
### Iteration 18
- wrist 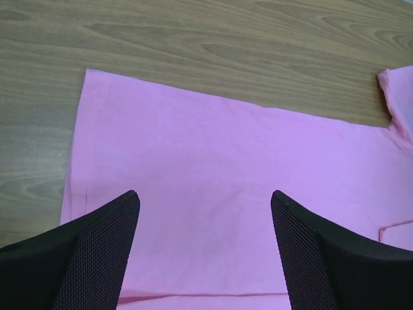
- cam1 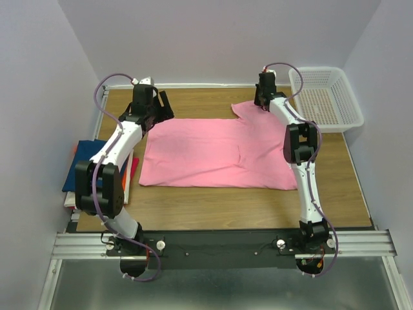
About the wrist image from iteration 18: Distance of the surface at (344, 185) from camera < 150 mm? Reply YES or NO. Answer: NO
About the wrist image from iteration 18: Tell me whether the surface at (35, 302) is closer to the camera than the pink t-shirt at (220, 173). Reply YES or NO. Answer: YES

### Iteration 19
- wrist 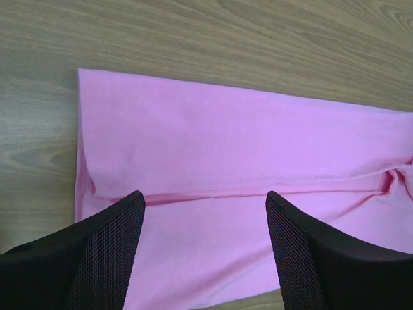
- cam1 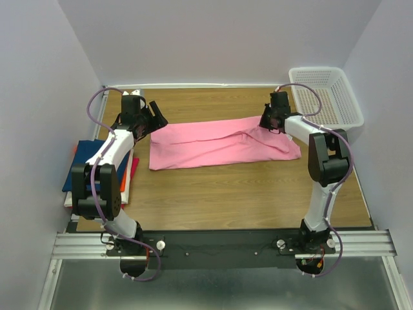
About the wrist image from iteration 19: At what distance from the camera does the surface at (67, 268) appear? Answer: 74 mm
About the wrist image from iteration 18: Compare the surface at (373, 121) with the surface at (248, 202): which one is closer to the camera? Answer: The surface at (248, 202)
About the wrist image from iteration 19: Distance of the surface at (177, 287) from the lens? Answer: 269 mm
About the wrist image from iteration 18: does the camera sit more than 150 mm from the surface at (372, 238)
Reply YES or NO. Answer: YES
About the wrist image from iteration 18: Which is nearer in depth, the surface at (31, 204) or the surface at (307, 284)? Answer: The surface at (307, 284)
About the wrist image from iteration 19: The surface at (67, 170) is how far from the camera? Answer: 231 mm
